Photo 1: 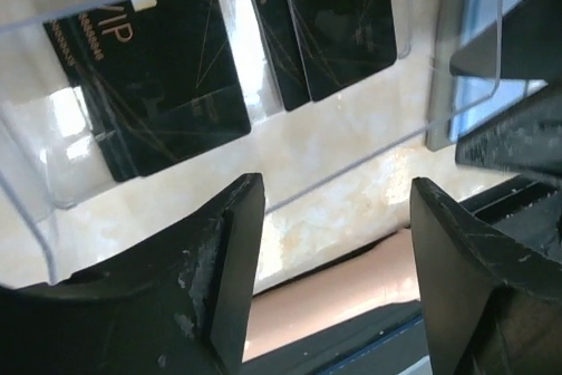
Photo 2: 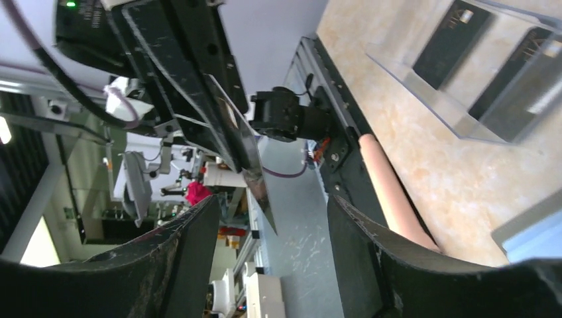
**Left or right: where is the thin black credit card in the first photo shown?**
Left.

